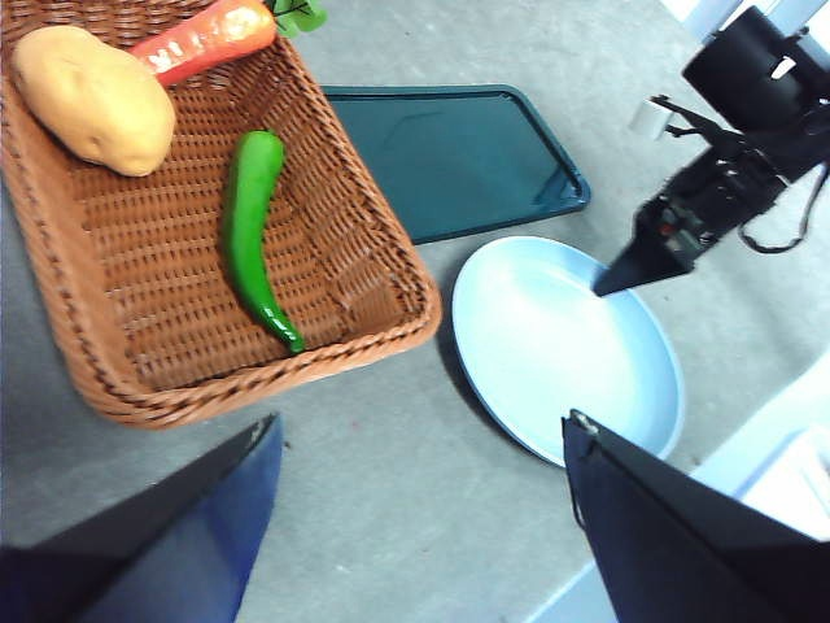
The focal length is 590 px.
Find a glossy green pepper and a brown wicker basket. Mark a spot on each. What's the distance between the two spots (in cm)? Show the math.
Glossy green pepper: pixel (249, 234), depth ≈ 35.7 cm
Brown wicker basket: pixel (378, 313), depth ≈ 37.0 cm
Difference in the image plane ≈ 9.0 cm
Depth difference = 37.0 - 35.7 = 1.3 cm
Straight-line distance = sqrt(difference in the image plane^2 + depth difference^2) = sqrt(9.0^2 + 1.3^2) = 9.1 cm
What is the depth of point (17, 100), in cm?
31.8
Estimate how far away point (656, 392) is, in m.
0.462
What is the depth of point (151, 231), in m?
0.358
